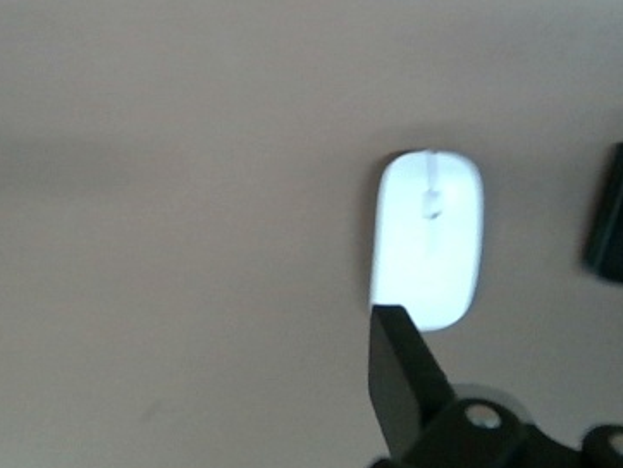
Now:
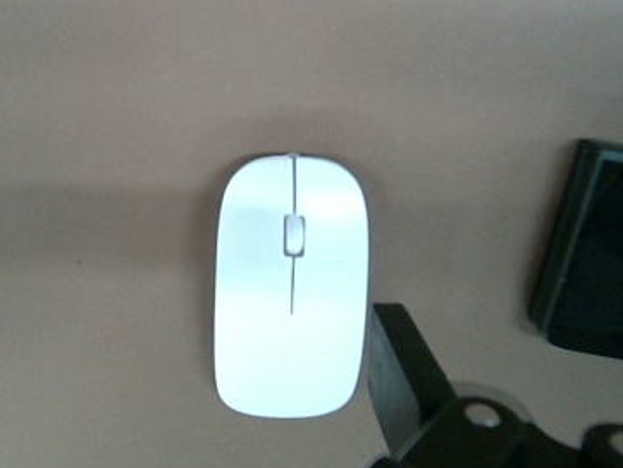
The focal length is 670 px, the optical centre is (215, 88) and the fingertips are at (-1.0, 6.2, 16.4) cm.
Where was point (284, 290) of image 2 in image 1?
[424, 239]
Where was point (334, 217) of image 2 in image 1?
[458, 191]
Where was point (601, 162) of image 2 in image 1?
out of view
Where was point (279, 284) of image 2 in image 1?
[421, 236]
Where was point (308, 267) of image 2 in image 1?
[440, 224]
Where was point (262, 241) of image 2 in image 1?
[410, 208]
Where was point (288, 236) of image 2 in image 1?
[426, 205]
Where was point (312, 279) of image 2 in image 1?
[443, 232]
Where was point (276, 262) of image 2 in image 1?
[419, 222]
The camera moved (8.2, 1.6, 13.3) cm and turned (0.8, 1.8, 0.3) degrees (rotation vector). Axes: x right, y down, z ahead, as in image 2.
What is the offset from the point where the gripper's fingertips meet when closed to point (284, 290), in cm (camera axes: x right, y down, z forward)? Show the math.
In image 1: (424, 239)
Lens distortion: small
Corrected for the turn = (424, 239) rotated by (-0.8, -1.8, -0.3) degrees = (403, 246)
Parallax in x = 403 - 284 = 119 px
Pixels from centre = 403 - 215 = 188 px
Depth = (focal length * move right - pixels from centre * move ahead) / parallax = (670 * 8.2 - 188 * 13.3) / 119 = (5494 - 2500.4) / 119 = 2993.6 / 119 = 25.2 cm
Right of the camera = (x - centre x) * depth / focal length = (284 - 215) * 25.2 / 670 = 2.6 cm
Down from the camera = (y - centre y) * depth / focal length = (290 - 88) * 25.2 / 670 = 7.6 cm
Offset = (right, down, depth) - fingertips = (2.6, 7.6, 25.2) - (-1.0, 6.2, 16.4) = (3.6, 1.4, 8.8) cm
Between the fingers? no
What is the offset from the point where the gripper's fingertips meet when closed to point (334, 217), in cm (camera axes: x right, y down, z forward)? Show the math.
In image 1: (458, 191)
Lens distortion: small
Corrected for the turn = (458, 191) rotated by (-0.8, -1.8, -0.3) degrees = (436, 198)
Parallax in x = 436 - 334 = 102 px
Pixels from centre = 436 - 215 = 221 px
Depth = (focal length * move right - pixels from centre * move ahead) / parallax = (670 * 8.2 - 221 * 13.3) / 102 = (5494 - 2939.3) / 102 = 2554.7 / 102 = 25.0 cm
Right of the camera = (x - centre x) * depth / focal length = (334 - 215) * 25.0 / 670 = 4.4 cm
Down from the camera = (y - centre y) * depth / focal length = (217 - 88) * 25.0 / 670 = 4.8 cm
Offset = (right, down, depth) - fingertips = (4.4, 4.8, 25.0) - (-1.0, 6.2, 16.4) = (5.4, -1.4, 8.6) cm
Between the fingers? no
